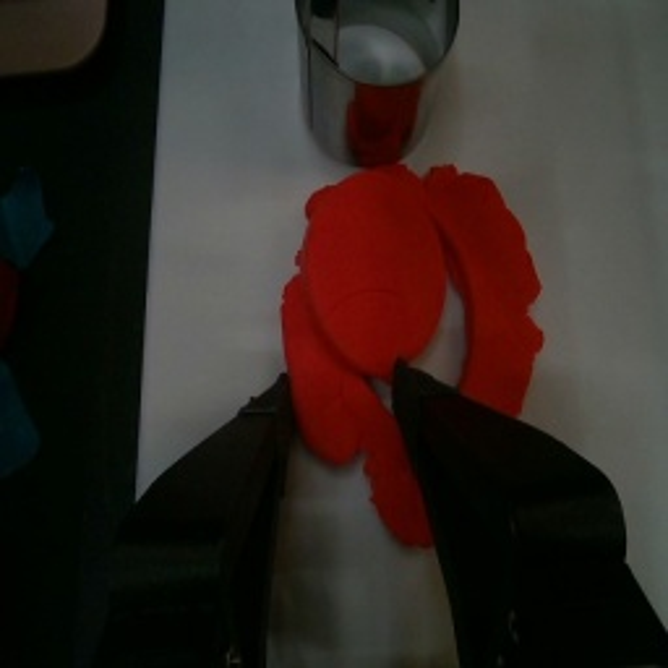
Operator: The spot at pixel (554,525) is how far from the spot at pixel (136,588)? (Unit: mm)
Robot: Approximately 72mm
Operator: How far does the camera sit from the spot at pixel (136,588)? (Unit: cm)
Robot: Approximately 6.9cm
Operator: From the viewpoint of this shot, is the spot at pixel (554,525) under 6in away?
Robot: Yep
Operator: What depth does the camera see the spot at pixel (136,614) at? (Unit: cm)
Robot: Approximately 6.9cm
